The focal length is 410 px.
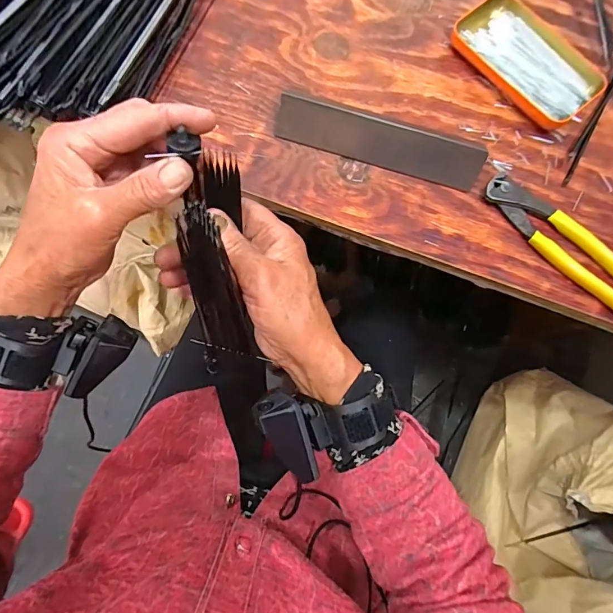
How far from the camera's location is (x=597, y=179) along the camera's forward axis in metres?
0.396

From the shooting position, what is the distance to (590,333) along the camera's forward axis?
40.20 inches

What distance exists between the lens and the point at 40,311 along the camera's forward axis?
0.253 m

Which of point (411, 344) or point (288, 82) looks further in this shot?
point (411, 344)

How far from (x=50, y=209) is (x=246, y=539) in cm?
25.5

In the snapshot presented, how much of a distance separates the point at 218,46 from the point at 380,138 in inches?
7.64

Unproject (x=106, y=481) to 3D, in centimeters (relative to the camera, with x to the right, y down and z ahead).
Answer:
(-22.9, 20.1, 45.5)

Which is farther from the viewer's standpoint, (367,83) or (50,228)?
(367,83)

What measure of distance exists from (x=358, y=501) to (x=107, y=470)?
1.067 ft

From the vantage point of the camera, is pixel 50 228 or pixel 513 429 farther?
pixel 513 429

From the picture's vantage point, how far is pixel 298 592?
278 mm

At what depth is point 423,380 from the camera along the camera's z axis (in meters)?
1.118

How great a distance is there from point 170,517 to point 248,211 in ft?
0.987

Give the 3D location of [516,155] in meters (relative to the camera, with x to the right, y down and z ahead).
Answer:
(0.200, -0.143, 0.401)

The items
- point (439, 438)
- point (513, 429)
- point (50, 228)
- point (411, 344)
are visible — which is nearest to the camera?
point (50, 228)

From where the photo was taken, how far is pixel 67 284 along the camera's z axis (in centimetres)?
24.9

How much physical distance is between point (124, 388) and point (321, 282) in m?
0.603

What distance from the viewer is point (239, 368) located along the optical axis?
1.761ft

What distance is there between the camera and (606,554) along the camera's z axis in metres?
0.689

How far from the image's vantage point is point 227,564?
0.267 metres

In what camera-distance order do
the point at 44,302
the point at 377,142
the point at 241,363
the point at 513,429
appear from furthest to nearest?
the point at 513,429
the point at 241,363
the point at 377,142
the point at 44,302

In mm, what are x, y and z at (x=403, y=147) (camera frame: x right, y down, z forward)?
(89, -147, 386)

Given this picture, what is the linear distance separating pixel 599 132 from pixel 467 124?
0.427 feet
